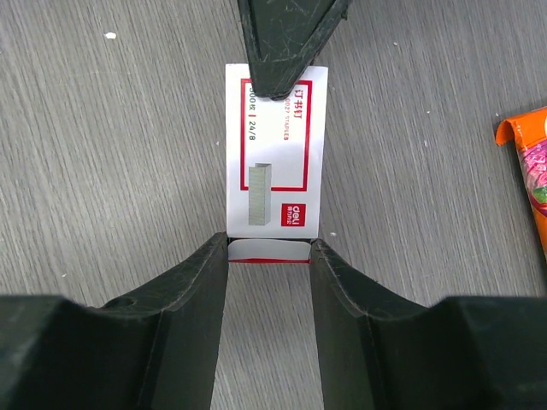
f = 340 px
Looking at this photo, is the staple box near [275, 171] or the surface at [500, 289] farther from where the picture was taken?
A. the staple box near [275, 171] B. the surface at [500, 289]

B

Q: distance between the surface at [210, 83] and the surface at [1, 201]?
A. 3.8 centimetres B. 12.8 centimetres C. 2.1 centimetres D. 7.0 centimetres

B

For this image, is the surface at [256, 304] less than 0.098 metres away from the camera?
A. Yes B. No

B

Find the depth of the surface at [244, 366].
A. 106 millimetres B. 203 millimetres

B

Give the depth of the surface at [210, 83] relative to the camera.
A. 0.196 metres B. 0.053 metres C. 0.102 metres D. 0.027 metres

A

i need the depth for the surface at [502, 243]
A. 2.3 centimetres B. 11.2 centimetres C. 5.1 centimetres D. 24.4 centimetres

D

